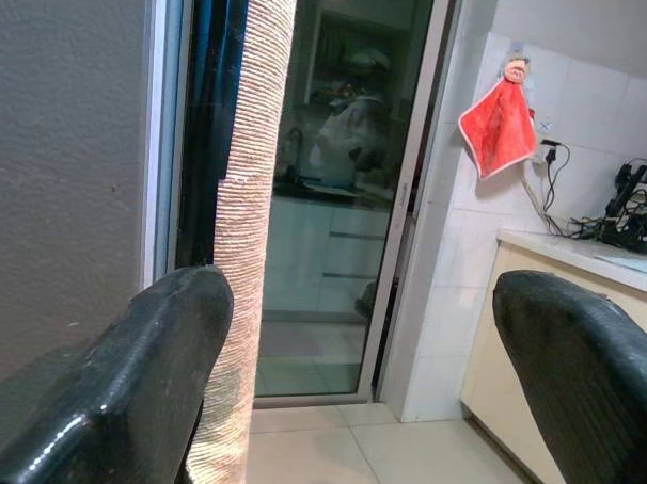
In camera coordinates, the grey door located at (58, 168) has a depth of 13 cm.
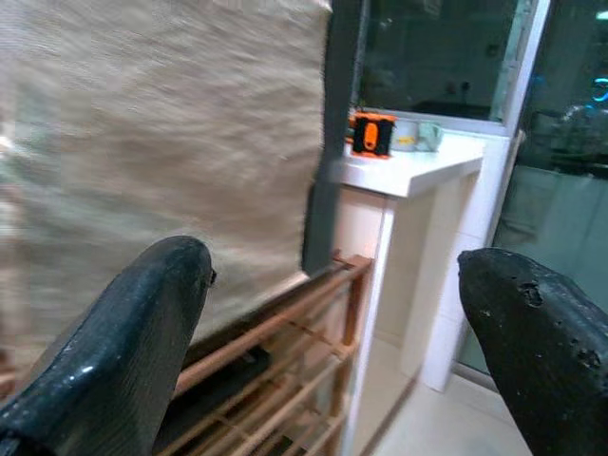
In camera coordinates, the cloth located at (161, 143) has a depth of 30 cm.
